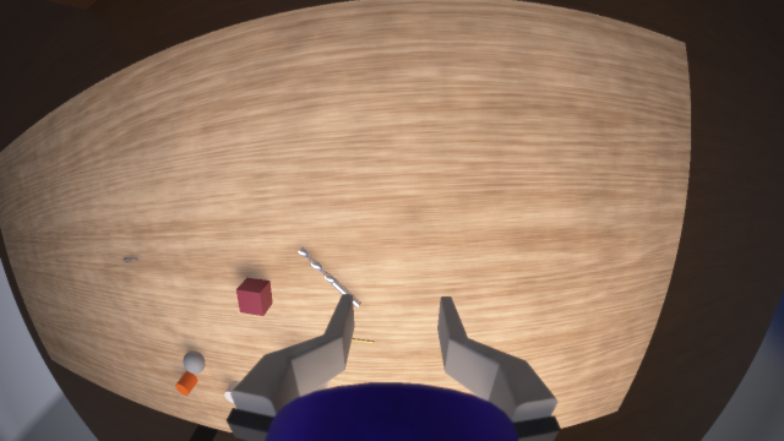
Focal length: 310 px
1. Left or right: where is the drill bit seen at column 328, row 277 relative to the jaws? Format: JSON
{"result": "left"}
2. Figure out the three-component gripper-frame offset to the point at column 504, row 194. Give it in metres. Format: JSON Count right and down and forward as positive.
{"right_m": 0.129, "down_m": -0.003, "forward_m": 0.247}
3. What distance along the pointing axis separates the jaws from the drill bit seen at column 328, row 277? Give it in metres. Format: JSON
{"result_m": 0.239}
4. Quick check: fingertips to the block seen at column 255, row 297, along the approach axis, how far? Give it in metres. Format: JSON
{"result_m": 0.210}
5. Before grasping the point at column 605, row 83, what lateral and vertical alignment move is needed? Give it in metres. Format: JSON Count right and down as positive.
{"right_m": 0.276, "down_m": -0.159}
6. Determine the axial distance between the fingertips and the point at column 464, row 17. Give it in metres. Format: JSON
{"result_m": 0.250}
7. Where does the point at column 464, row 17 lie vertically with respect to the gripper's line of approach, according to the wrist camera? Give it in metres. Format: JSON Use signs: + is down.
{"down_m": -0.217}
